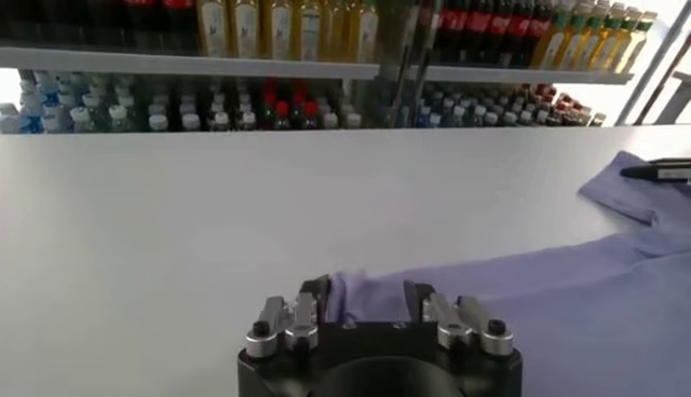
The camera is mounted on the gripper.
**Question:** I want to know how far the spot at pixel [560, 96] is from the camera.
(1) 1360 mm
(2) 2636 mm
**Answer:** 1

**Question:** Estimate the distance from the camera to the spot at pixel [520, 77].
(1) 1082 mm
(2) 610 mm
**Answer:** 1

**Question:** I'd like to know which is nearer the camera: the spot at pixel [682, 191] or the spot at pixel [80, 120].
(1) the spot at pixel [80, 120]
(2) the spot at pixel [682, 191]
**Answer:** 2

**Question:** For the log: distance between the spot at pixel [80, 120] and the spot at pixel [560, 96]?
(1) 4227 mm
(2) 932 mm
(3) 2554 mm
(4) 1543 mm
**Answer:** 4

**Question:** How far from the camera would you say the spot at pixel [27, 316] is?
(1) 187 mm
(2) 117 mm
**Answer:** 1

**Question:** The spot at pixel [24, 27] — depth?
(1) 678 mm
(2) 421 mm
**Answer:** 1

